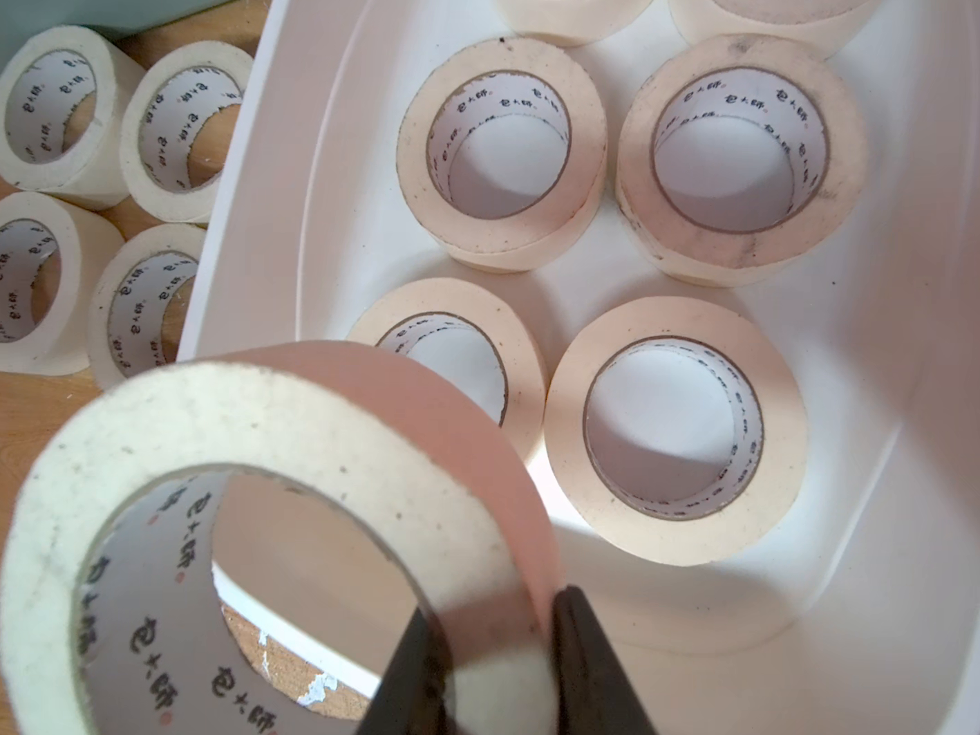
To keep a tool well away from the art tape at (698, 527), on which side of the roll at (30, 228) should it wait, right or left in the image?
left
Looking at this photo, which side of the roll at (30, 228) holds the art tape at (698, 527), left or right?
right
